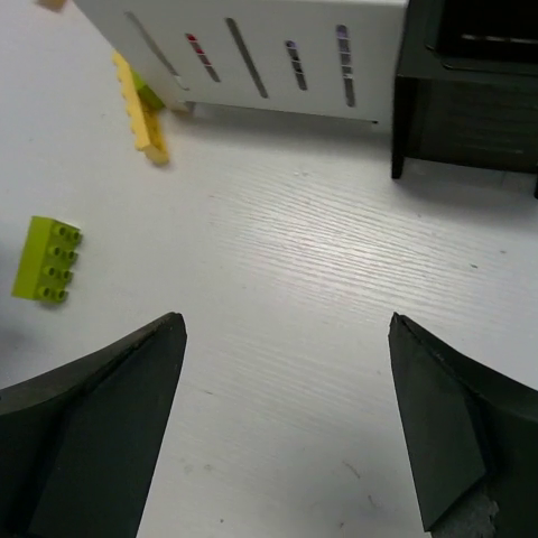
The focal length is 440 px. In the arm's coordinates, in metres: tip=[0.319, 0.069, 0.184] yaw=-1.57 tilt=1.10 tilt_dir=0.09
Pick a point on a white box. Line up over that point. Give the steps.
White box: at (271, 50)
Spot straight below the gripper: (337, 347)
Gap right in the image ≈ -0.027 m
Gap up in the image ≈ 0.167 m
Image right, in the arm's axes = (cos(yaw), sin(yaw)) = (cos(-1.57), sin(-1.57)) = (0.001, -1.000)
Image up, in the arm's axes = (-sin(yaw), cos(yaw)) = (1.000, 0.001)
Move = gap right · image right + gap up · image up = -0.027 · (0.001, -1.000) + 0.167 · (1.000, 0.001) = (0.167, 0.027) m
New position = tip + move = (0.319, 0.069) + (0.167, 0.027) = (0.486, 0.096) m
Distance to move = √(0.167² + 0.027²) = 0.169 m
Lined up already (within 0.02 m)? 0.169 ≥ 0.02, so no
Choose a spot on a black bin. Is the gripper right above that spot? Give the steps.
Black bin: at (507, 79)
Spot straight below the gripper: (337, 347)
Gap right in the image ≈ 0.088 m
Gap up in the image ≈ 0.107 m
Image right, in the arm's axes = (cos(yaw), sin(yaw)) = (cos(-1.57), sin(-1.57)) = (0.001, -1.000)
Image up, in the arm's axes = (-sin(yaw), cos(yaw)) = (1.000, 0.001)
Move = gap right · image right + gap up · image up = 0.088 · (0.001, -1.000) + 0.107 · (1.000, 0.001) = (0.107, -0.088) m
New position = tip + move = (0.319, 0.069) + (0.107, -0.088) = (0.426, -0.019) m
Distance to move = √(0.107² + (-0.088)²) = 0.139 m
Lined up (within 0.02 m)? 0.139 ≥ 0.02, so no
